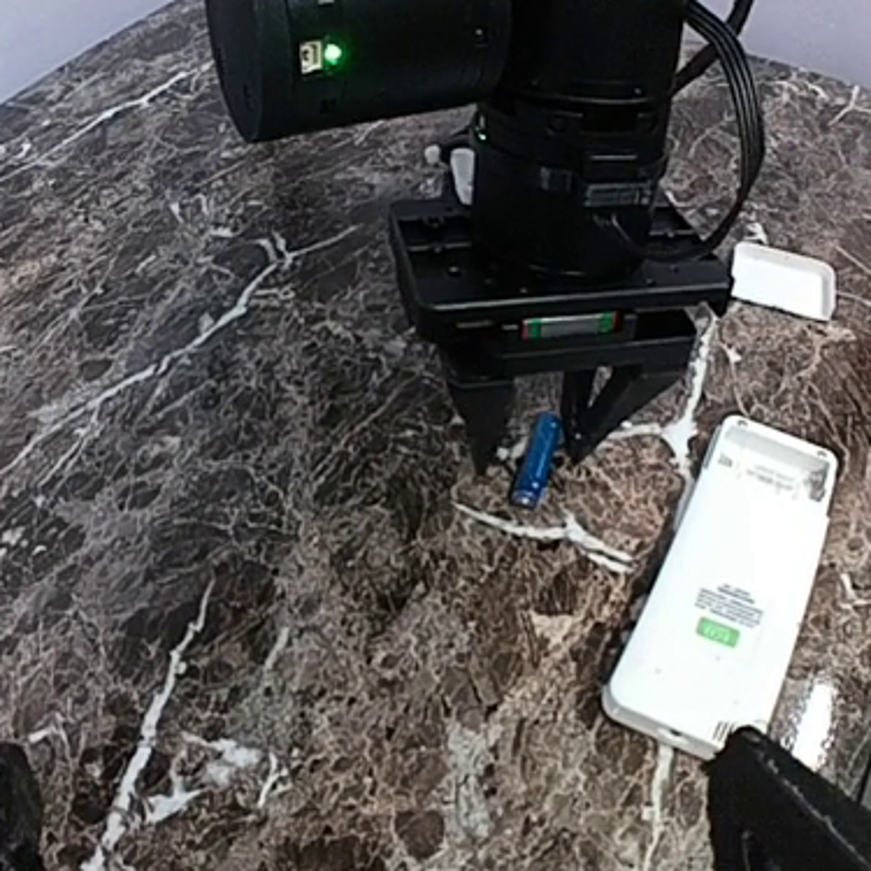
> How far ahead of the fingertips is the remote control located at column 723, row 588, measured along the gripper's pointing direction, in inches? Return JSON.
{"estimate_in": 5.2}
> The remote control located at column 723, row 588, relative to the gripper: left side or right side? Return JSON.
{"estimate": "right"}
